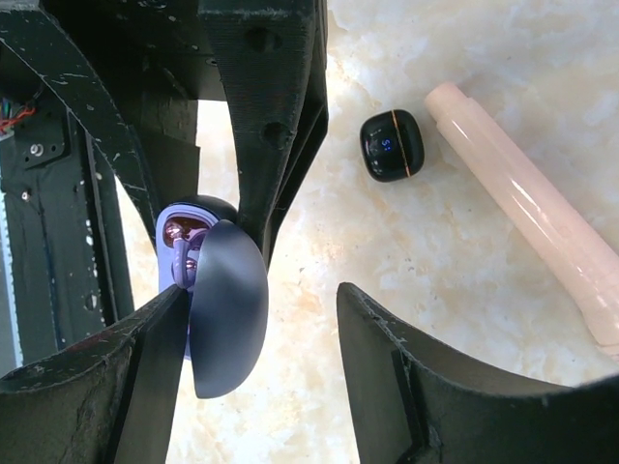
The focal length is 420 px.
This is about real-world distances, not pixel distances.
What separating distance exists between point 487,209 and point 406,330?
24.8 cm

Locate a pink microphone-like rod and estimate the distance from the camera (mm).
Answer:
(541, 232), 286 mm

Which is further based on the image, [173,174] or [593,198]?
[593,198]

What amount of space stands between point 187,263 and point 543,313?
0.271 meters

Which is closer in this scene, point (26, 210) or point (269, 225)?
point (269, 225)

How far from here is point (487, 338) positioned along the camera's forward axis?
31.6 centimetres

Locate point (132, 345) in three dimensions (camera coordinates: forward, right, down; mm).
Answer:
(86, -38, 24)

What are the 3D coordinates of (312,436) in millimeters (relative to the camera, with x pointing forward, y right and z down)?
(346, 2, 170)

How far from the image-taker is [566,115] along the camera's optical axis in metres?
0.312

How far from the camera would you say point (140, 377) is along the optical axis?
8.7cm

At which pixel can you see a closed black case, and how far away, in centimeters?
(392, 145), 31.9 centimeters

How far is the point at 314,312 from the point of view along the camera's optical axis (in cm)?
35.2

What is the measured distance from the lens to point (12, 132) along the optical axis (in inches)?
17.82

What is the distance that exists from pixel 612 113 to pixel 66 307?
0.506 metres

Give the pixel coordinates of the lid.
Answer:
(229, 320)

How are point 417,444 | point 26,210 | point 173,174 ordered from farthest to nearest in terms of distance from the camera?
point 26,210
point 173,174
point 417,444

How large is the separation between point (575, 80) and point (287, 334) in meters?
0.288

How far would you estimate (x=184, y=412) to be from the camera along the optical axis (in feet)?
1.243

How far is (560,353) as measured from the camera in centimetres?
30.4

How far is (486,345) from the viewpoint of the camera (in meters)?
0.316
